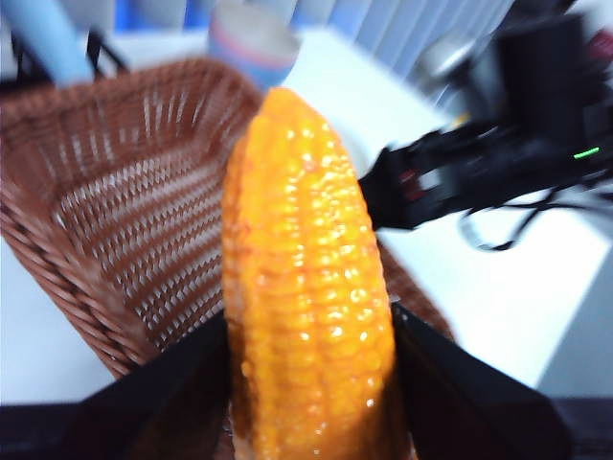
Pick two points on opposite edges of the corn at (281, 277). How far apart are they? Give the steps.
Real span ≈ 3.9 cm
Edges: (222, 282), (381, 271)
Span in pixels = √((381 − 222)² + (282 − 271)²) = 159 px
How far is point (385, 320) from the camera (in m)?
0.107
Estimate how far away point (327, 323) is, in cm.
9.6
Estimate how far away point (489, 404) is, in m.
0.075
